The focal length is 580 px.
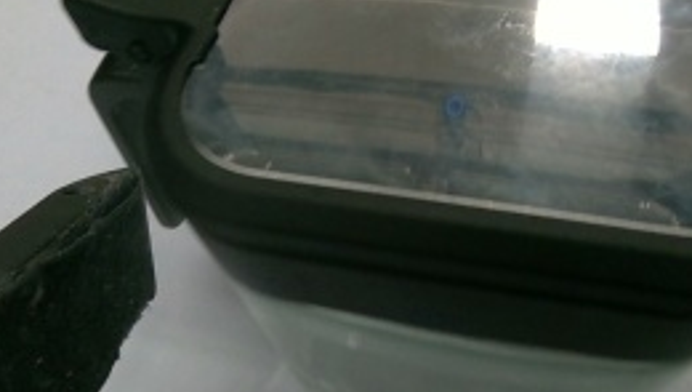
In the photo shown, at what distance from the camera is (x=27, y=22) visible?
22.5cm

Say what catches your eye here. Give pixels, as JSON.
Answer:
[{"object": "clear container", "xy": [480, 238]}]

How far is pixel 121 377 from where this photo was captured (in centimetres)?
14.2

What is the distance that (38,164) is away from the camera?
0.183 meters

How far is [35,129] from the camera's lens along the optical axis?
192mm

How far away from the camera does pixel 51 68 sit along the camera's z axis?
208 millimetres

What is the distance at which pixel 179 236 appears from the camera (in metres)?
0.162

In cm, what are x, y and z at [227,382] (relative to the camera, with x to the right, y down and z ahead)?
(-2.7, 4.3, 13.8)

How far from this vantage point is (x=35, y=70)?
0.208m

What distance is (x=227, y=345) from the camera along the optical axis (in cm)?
14.3
